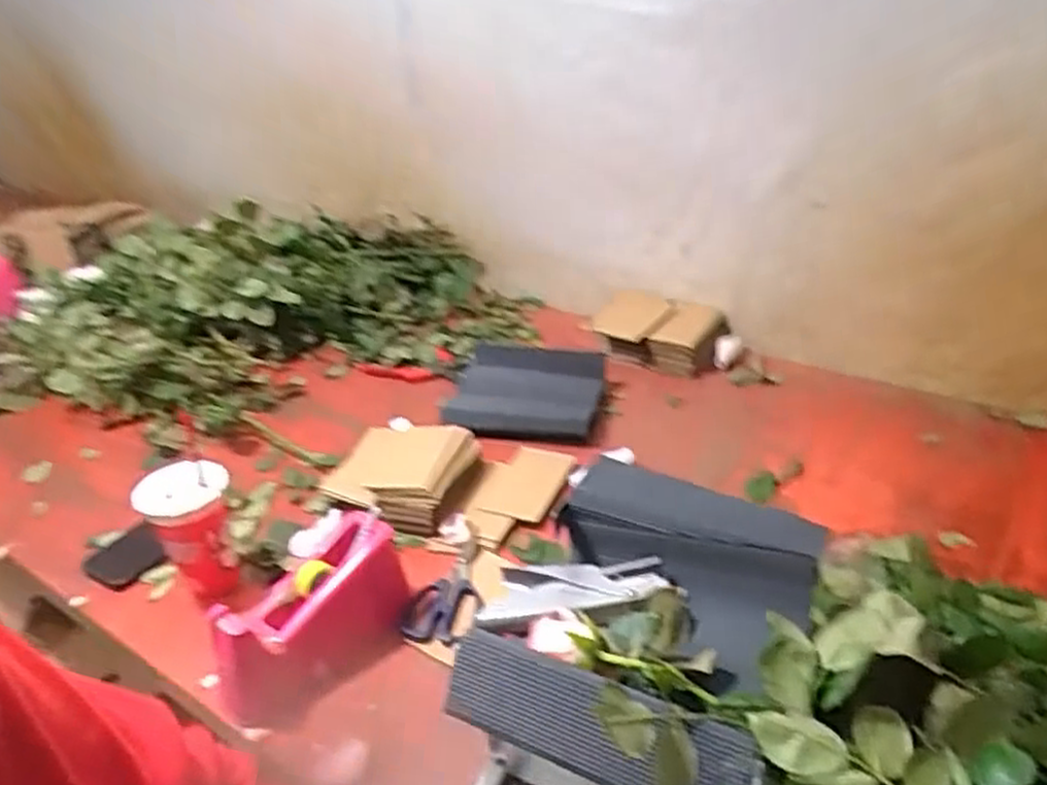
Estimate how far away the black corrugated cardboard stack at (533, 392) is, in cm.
116.7
